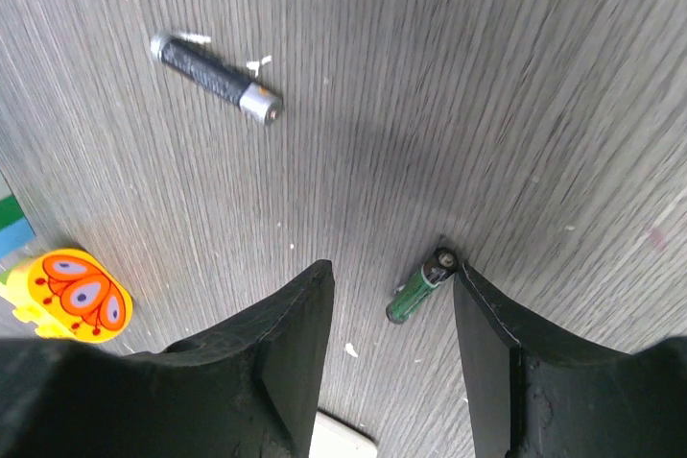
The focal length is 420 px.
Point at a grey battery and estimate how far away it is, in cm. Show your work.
Position in the image: (175, 52)
Edge pixels: (152, 38), (279, 115)
Apparent span = √((279 − 152)² + (115 − 38)²) = 149 px
Physical span ≈ 5.0 cm
Depth = focal length × physical span / apparent span = 420 × 5.0 / 149 = 14.1 cm
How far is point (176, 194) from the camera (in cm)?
18.5
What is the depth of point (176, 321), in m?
0.273
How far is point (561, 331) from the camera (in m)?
0.088
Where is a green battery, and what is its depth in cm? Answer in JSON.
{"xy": [440, 265], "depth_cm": 14.5}
